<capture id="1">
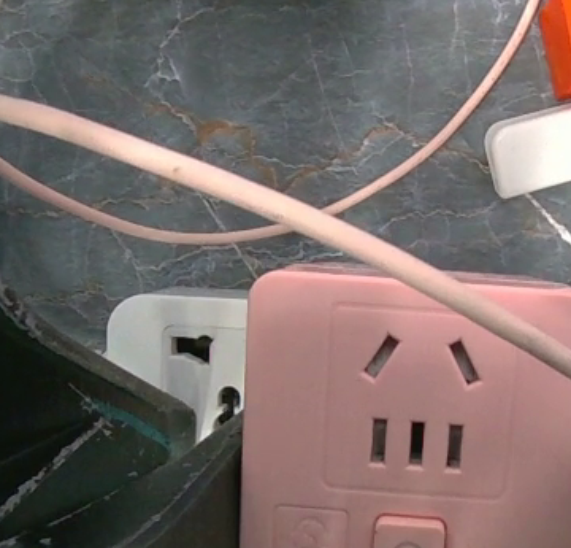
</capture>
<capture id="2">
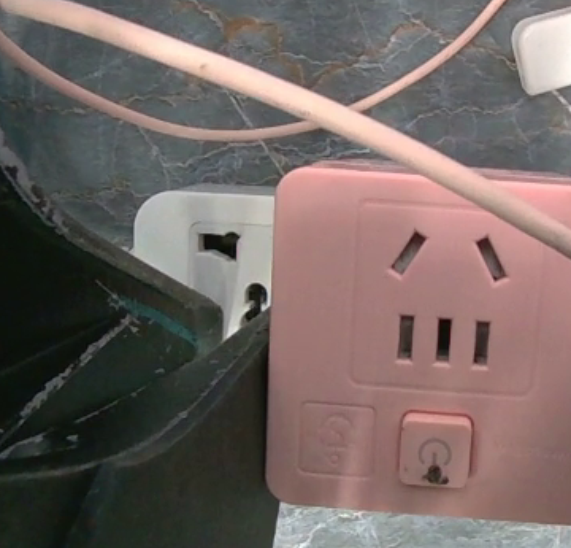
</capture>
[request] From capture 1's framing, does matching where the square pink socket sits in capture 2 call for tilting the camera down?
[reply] yes
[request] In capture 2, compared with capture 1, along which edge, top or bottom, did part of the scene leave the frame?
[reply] top
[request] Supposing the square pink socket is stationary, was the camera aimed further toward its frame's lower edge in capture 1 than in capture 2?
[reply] no
